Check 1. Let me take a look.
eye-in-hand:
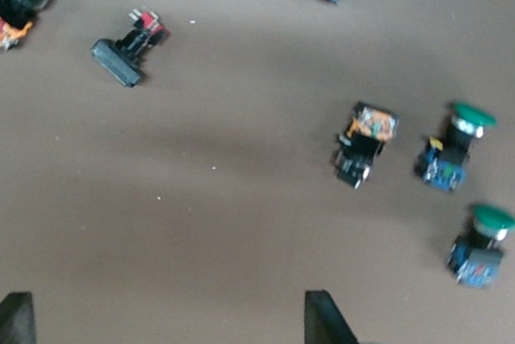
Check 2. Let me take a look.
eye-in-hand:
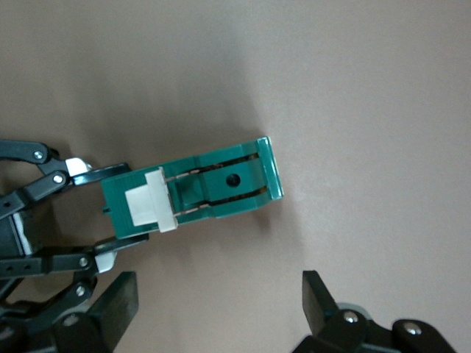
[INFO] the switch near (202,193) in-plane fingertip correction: 0.01 m left, 0.05 m up.
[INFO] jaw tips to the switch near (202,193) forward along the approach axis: 0.03 m.
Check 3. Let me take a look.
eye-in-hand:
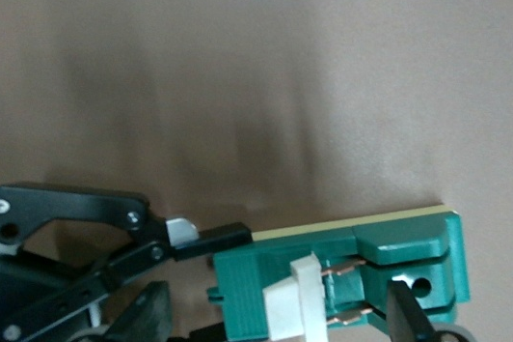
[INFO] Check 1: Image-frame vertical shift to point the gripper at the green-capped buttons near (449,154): Up.
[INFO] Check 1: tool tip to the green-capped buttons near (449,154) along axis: 0.26 m.
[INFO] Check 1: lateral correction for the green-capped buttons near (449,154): 0.24 m right.
